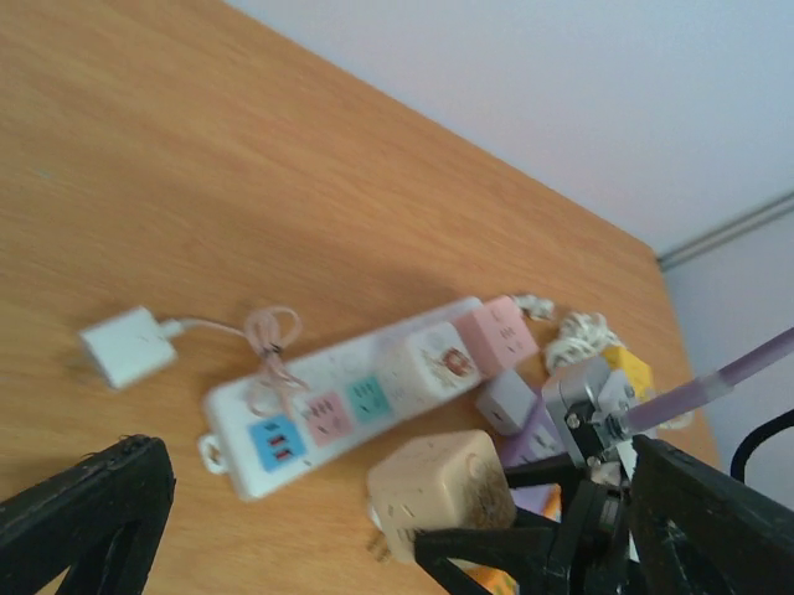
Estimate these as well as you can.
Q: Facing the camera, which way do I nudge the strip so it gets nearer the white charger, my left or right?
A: right
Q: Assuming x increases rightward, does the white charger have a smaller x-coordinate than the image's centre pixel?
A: yes
